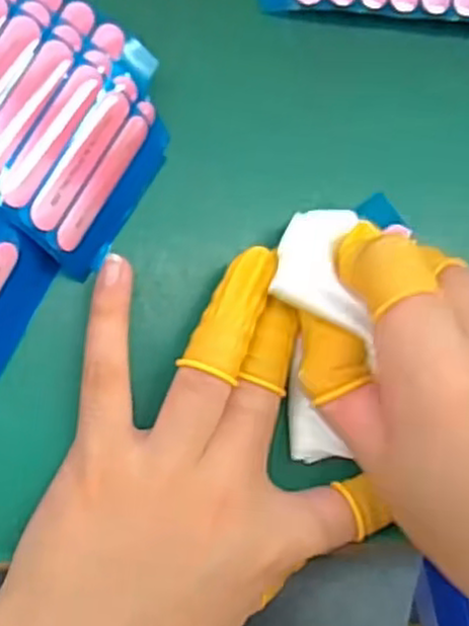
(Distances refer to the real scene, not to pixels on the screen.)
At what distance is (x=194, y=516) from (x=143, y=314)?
72 millimetres

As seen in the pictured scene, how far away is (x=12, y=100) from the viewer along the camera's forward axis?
221mm

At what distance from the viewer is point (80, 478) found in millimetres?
228

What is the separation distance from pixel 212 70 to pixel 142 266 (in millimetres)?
77

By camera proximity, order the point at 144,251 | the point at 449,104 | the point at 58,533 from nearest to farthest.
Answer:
the point at 58,533 < the point at 144,251 < the point at 449,104

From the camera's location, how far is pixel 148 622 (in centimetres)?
21.2

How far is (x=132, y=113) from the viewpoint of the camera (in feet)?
0.80

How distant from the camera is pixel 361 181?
28.6cm

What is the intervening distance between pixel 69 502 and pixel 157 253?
92 mm

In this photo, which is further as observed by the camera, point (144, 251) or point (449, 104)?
point (449, 104)

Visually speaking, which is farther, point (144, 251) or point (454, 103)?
point (454, 103)

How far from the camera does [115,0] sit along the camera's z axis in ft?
0.88

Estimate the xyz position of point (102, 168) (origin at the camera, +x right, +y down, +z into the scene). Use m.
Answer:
(-0.043, -0.047, 0.240)

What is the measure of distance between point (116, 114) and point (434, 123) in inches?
5.02

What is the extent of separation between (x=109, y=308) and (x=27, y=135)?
5.9 cm

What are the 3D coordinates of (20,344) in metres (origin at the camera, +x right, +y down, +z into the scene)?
(-0.074, 0.011, 0.247)

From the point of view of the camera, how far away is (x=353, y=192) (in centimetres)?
28.3

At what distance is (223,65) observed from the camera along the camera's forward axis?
0.27 m

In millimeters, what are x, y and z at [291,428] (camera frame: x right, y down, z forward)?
(19, 41, 261)

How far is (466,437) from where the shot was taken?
205 millimetres

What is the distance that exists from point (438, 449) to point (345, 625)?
31.4 cm

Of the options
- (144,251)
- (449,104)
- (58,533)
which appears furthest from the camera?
(449,104)

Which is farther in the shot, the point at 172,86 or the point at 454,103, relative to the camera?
the point at 454,103
